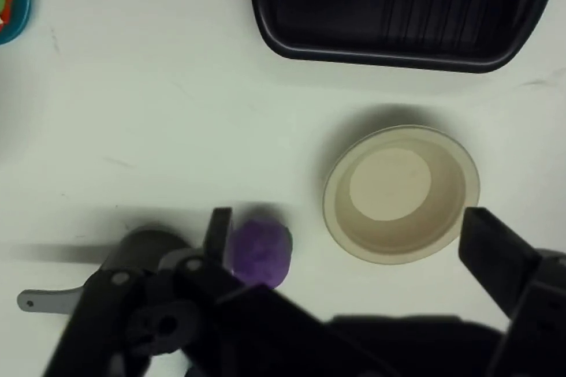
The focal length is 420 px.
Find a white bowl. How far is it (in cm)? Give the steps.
Position in the image: (401, 190)
Edge pixels: (362, 259), (436, 130)
Size in pixels = √((436 - 362)² + (259 - 130)²) = 149 px
Physical size ≈ 15.4 cm
Depth = focal length × physical size / size in pixels = 420 × 15.4 / 149 = 43.4 cm
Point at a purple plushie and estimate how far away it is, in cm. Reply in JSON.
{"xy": [260, 242], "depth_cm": 42.8}
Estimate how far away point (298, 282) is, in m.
0.513
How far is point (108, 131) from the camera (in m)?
0.436
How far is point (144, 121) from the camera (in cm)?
43.2
